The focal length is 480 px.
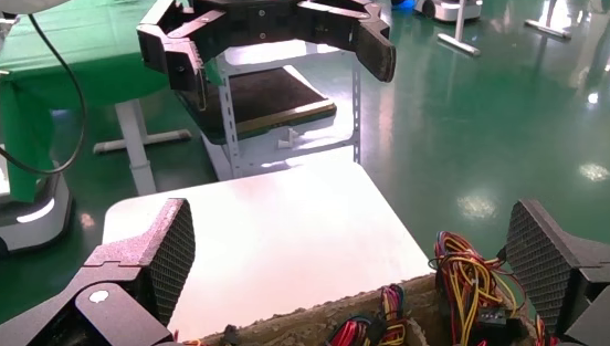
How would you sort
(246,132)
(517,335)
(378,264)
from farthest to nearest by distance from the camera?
(246,132) → (378,264) → (517,335)

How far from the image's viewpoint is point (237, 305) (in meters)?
0.734

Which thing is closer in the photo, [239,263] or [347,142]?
[239,263]

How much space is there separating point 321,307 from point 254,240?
45.5cm

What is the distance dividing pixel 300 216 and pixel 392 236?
0.179 meters

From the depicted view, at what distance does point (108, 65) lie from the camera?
44.66 inches

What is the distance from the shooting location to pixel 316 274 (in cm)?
78.9

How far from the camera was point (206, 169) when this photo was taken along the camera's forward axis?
2.038 metres

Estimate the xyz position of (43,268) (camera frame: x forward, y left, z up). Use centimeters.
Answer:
(156.5, 84.4, -30.8)

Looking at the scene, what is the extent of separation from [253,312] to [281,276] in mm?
84

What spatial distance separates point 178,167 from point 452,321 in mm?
1787

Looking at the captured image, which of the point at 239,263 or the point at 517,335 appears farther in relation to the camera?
the point at 239,263

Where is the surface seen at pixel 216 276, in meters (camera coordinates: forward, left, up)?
(0.789, 0.145, -0.170)

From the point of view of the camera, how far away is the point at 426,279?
1.427 ft

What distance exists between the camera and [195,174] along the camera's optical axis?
2008 millimetres

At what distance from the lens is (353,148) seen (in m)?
1.749

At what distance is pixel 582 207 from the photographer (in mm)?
1639
